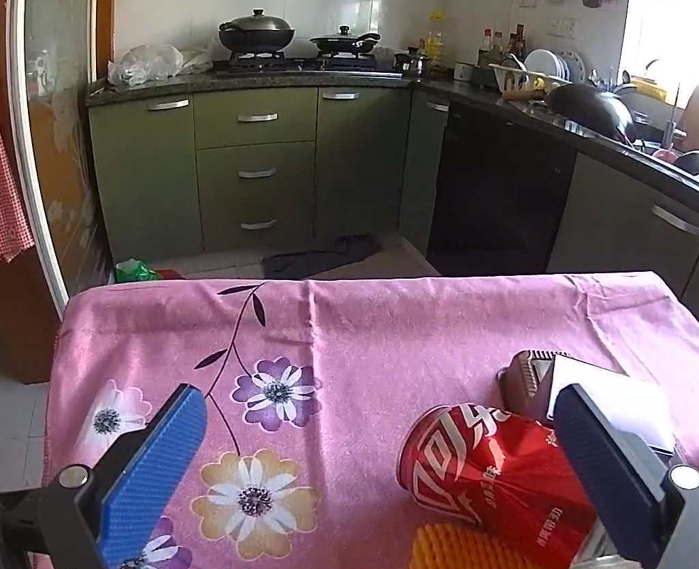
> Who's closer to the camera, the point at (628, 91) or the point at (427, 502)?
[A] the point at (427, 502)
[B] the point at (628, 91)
[A] the point at (427, 502)
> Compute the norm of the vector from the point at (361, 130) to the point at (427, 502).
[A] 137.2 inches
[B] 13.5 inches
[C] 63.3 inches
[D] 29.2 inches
[C] 63.3 inches
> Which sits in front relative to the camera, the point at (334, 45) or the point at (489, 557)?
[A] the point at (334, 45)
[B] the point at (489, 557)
[B] the point at (489, 557)
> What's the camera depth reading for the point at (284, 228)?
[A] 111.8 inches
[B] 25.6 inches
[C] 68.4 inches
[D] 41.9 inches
[C] 68.4 inches
